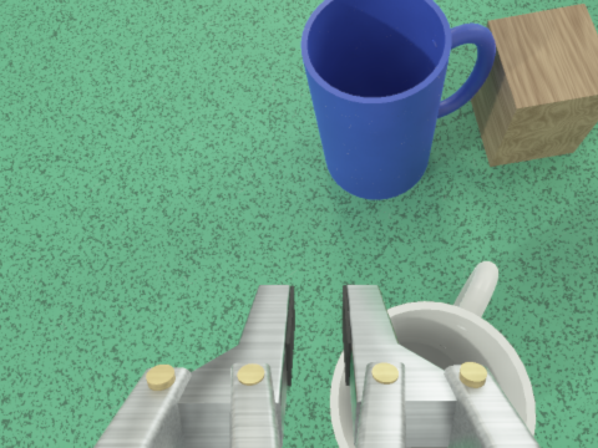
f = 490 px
Q: Tell me the distance between the camera and the block at (543, 85).
[A] 20.9 inches
[B] 10.1 inches
A: [B]
Q: Estimate the camera's range to the mug at (384, 65).
[A] 20.7 inches
[B] 11.8 inches
A: [B]
Q: Say the depth of pixel (8, 324).
[A] 7.5 inches
[B] 4.2 inches
[C] 13.2 inches
[D] 2.4 inches
A: [C]
Q: Between the mug at (384, 65) and pixel (8, 324), how far is it?
[A] 5.9 inches
[B] 11.6 inches
A: [B]
Q: Going by depth from the camera, is pixel (356, 100) the nearer one relative to pixel (543, 36)?
[A] Yes
[B] No
A: [A]
